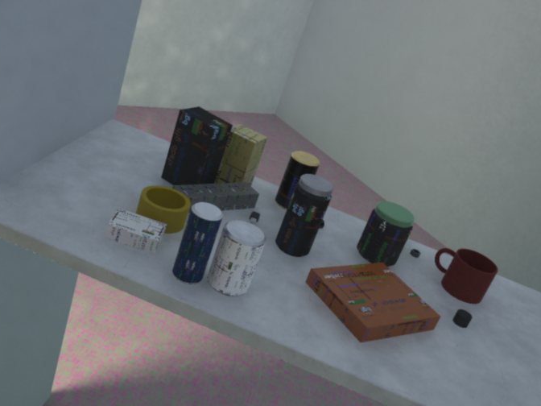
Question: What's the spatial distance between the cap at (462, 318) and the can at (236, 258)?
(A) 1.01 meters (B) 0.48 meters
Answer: B

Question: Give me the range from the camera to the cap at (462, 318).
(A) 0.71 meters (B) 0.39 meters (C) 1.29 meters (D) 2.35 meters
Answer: C

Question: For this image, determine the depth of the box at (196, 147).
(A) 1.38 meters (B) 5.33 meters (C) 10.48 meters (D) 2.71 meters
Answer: A

